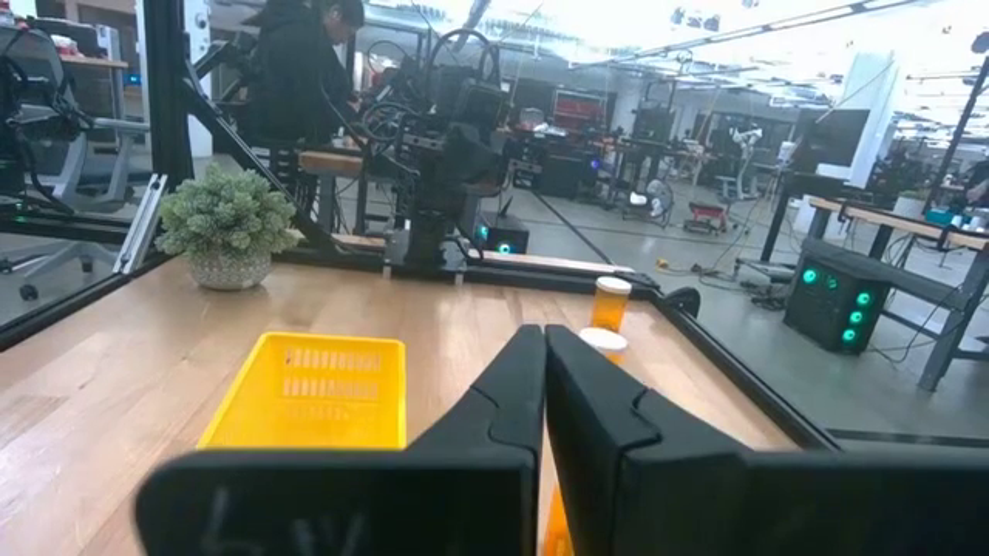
TCP correction for the basket at [322, 385] = 15 centimetres to the left / 17 centimetres down.
axial distance tip to the basket at [322, 385] = 26 centimetres.
